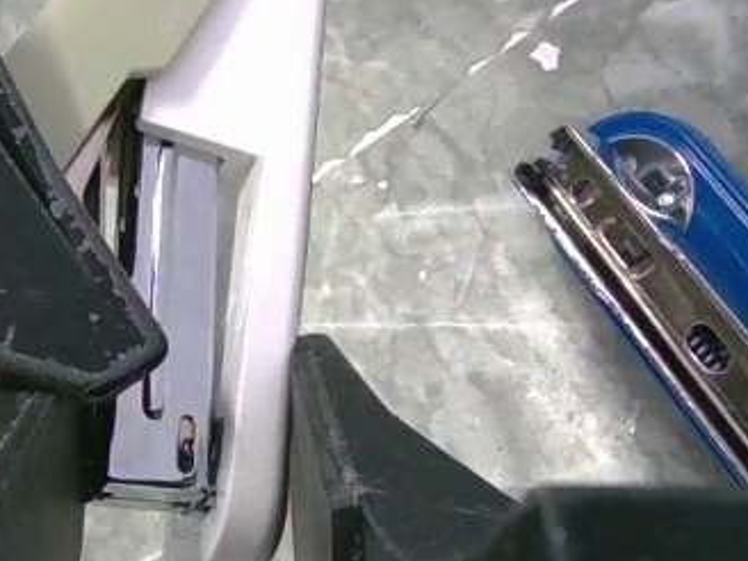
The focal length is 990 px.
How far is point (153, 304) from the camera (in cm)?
14.4
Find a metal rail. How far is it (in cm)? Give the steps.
Location: (733, 327)
Endpoints: (650, 360), (721, 302)
Size in pixels = sqrt((721 - 650)^2 + (360 - 302)^2) = 92 px
Real size ≈ 1.5 cm
Depth = focal length * real size / size in pixels = 990 * 1.5 / 92 = 16.1 cm
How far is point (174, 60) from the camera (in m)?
0.16
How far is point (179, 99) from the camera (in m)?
0.15
